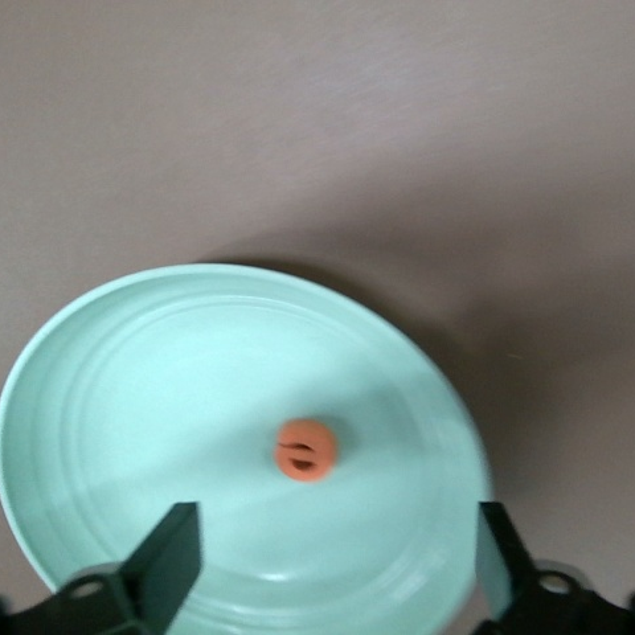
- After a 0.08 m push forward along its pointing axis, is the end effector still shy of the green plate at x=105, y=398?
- Nope
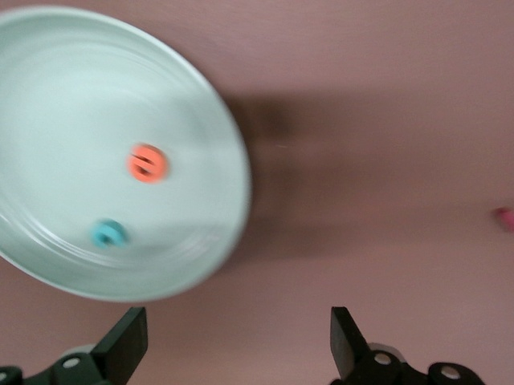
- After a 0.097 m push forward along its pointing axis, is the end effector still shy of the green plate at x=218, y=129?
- Nope
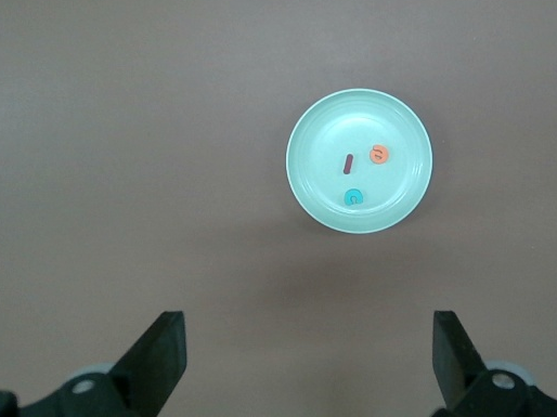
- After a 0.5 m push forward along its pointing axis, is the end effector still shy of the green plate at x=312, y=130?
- Nope
